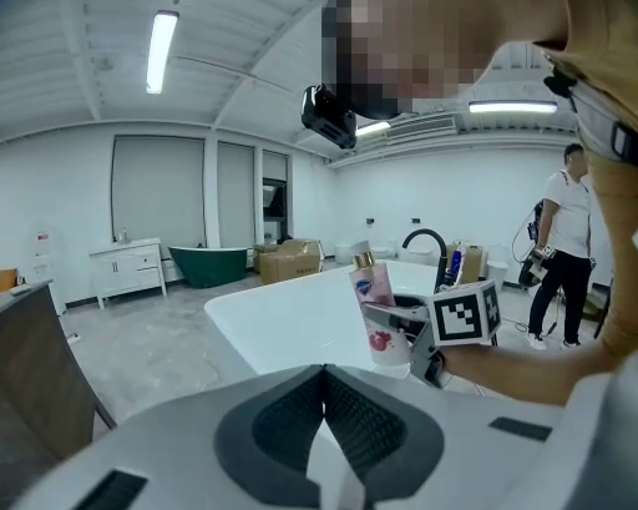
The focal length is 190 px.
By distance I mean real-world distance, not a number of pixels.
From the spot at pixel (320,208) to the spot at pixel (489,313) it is 15.7 ft.
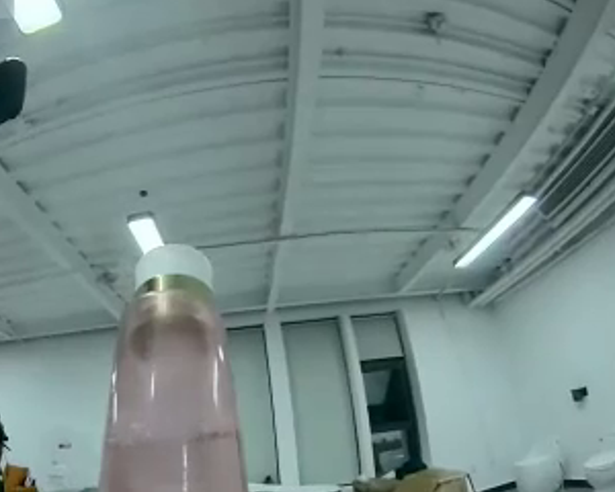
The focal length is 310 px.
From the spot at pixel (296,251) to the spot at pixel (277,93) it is 5.6 ft.
